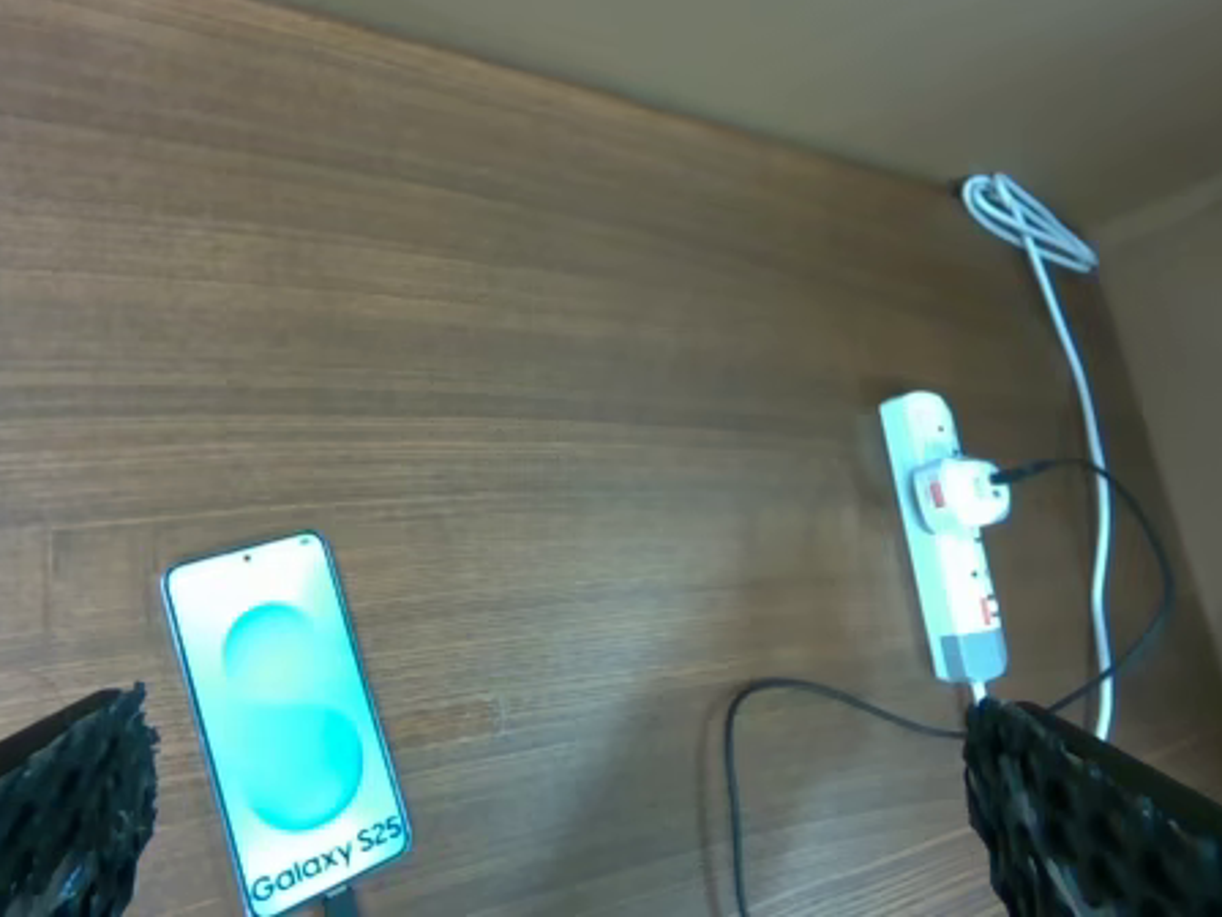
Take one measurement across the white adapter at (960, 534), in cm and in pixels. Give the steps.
True span ≈ 20.2 cm
Edges: (930, 394), (991, 677)
Span in pixels = √((991 − 930)² + (677 − 394)²) = 289 px
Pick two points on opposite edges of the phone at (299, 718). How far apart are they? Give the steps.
True span ≈ 6.9 cm
Edges: (204, 746), (371, 698)
Span in pixels = √((371 − 204)² + (746 − 698)²) = 174 px
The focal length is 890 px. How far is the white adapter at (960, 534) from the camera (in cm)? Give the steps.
Distance from the camera = focal length × true span / span in pixels = 890 × 20.2 / 289 = 62.2 cm
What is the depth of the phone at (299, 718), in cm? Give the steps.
Distance from the camera = focal length × true span / span in pixels = 890 × 6.9 / 174 = 35.3 cm
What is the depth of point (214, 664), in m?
0.359
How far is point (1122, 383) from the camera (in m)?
0.882
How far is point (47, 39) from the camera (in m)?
0.403
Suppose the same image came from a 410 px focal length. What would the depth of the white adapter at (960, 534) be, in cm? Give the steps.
Distance from the camera = focal length × true span / span in pixels = 410 × 20.2 / 289 = 28.7 cm
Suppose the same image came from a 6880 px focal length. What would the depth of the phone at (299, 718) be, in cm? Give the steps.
Distance from the camera = focal length × true span / span in pixels = 6880 × 6.9 / 174 = 272.8 cm
